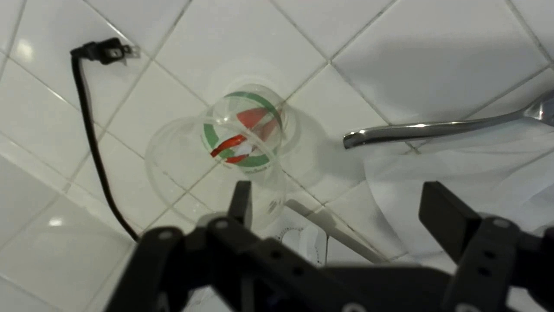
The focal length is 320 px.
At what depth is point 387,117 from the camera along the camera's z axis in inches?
10.67

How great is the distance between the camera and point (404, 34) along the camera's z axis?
0.765 ft

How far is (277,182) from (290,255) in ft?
0.800

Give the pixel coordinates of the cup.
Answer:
[212,130]

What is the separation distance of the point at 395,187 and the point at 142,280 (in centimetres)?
25.6

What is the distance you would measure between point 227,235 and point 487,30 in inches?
9.04

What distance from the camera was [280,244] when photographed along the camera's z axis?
0.318 ft

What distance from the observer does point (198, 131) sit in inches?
12.44

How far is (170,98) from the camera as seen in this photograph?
0.301 m

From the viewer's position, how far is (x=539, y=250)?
0.361ft

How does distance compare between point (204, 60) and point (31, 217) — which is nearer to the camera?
point (204, 60)

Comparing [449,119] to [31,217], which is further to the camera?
[31,217]

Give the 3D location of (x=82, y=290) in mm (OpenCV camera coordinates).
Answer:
(-221, 152, 360)

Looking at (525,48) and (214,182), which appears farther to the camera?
(214,182)

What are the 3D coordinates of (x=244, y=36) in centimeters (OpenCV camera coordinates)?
(-2.7, -9.7, 25.5)

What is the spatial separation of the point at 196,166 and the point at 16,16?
0.682 ft

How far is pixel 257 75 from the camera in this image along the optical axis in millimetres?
272

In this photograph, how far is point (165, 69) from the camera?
0.285m
